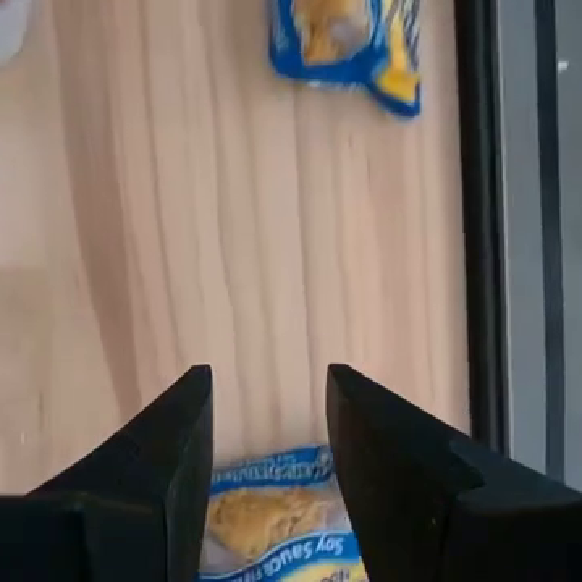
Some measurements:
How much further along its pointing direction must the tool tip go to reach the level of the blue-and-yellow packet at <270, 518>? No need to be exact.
~14cm
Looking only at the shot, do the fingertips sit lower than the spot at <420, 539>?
no
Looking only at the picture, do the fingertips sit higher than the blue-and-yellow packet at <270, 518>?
yes
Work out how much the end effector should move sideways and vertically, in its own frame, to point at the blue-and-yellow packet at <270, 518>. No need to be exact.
2cm to the right and 17cm down
